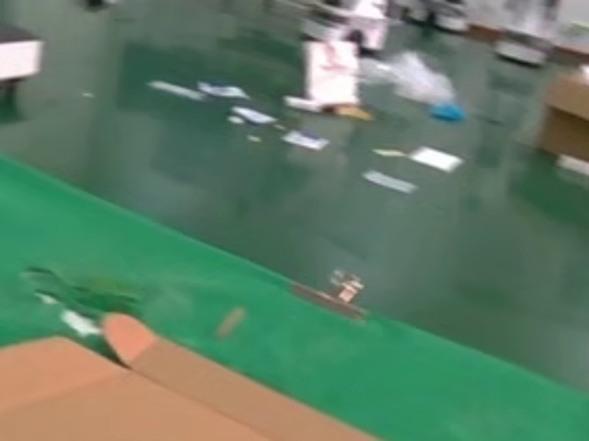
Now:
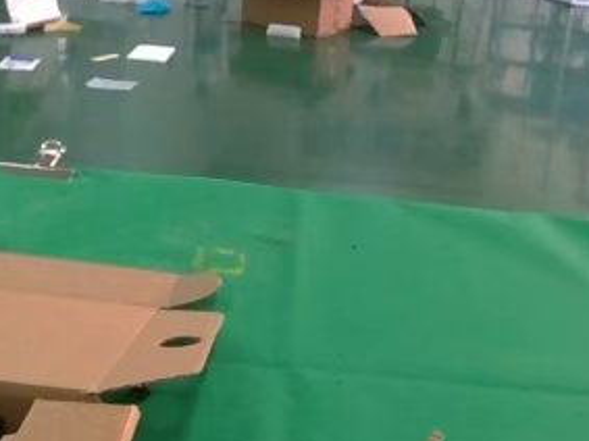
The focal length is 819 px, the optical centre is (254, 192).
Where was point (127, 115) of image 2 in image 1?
[394, 214]
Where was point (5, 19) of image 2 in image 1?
[302, 94]
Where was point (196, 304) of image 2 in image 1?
out of view
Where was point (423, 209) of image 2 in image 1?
out of view
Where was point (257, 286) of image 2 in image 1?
out of view
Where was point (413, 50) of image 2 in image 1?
out of view
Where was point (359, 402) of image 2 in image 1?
out of view
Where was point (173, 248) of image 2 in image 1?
out of view
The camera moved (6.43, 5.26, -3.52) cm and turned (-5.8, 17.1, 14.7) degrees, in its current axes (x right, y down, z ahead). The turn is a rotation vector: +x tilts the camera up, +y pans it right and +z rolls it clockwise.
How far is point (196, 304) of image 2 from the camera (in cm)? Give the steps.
In image 1: out of view, so can't triangulate
Estimated depth: about 57.2 cm
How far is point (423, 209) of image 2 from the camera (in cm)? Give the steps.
In image 1: out of view, so can't triangulate
Estimated depth: about 74.5 cm
